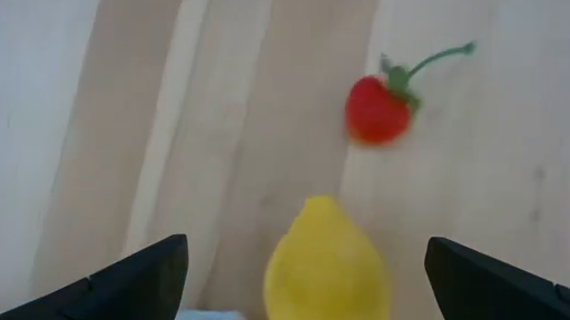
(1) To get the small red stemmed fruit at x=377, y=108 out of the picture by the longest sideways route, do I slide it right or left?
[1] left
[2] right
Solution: [1] left
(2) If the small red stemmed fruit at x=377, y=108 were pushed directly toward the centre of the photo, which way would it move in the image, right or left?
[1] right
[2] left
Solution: [2] left
